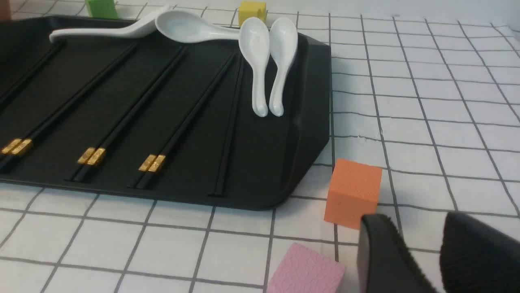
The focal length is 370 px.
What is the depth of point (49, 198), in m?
0.32
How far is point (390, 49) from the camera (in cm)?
53.1
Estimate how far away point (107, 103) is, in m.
0.41
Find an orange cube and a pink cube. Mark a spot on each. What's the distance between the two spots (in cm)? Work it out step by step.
Orange cube: pixel (354, 191), depth ≈ 27.2 cm
Pink cube: pixel (305, 270), depth ≈ 23.6 cm
Offset across the image ≈ 6.1 cm
Depth offset = 27.2 - 23.6 = 3.6 cm
Straight-line distance = √(offset across the image² + depth offset²) = √(6.1² + 3.6²) = 7.1 cm
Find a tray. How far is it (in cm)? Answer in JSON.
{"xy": [268, 154], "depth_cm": 34.9}
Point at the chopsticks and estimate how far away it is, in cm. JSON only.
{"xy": [122, 125], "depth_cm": 38.0}
